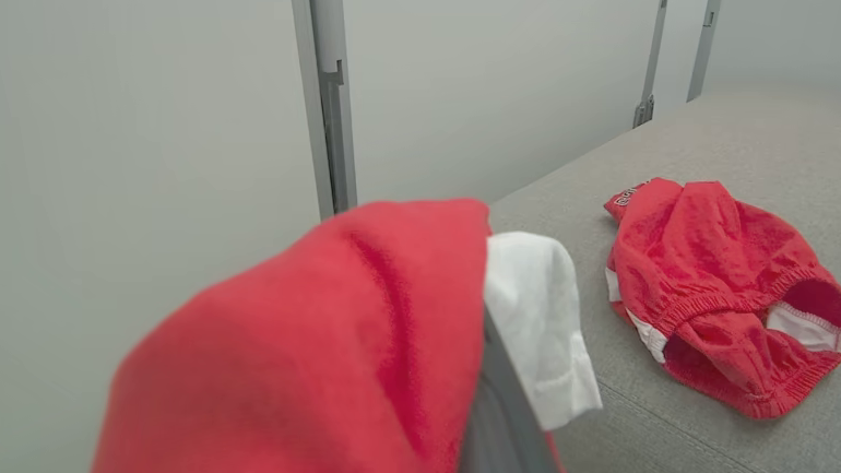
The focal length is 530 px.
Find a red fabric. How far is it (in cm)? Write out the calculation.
Position in the image: (710, 258)
Edges: (636, 186), (808, 391)
Size in pixels = sqrt((808 - 636)^2 + (391 - 186)^2) = 268 px
Actual size: about 21.5 cm
Depth = focal length * actual size / size in pixels = 530 * 21.5 / 268 = 42.5 cm
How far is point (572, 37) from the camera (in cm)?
111.3
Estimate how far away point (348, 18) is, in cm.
70.3
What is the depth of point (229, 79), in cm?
61.3
